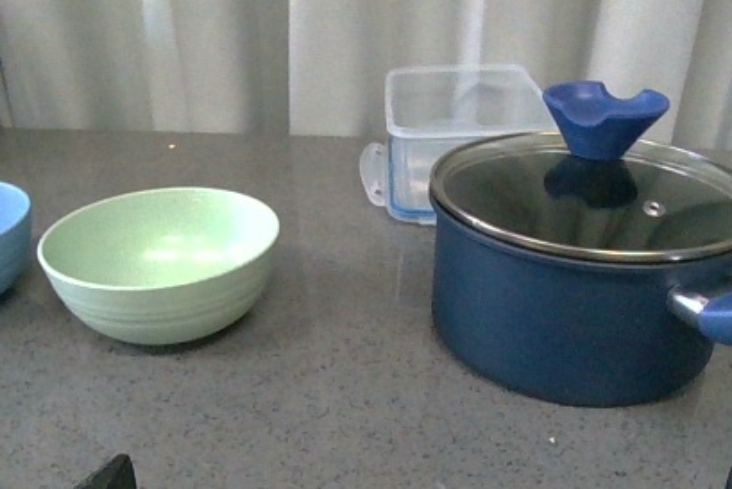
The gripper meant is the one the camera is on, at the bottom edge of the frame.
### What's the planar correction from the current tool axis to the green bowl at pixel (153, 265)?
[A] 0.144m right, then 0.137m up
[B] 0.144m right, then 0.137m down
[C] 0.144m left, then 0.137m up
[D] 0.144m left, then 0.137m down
D

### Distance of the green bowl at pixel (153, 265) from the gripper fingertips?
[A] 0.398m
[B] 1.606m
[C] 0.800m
A

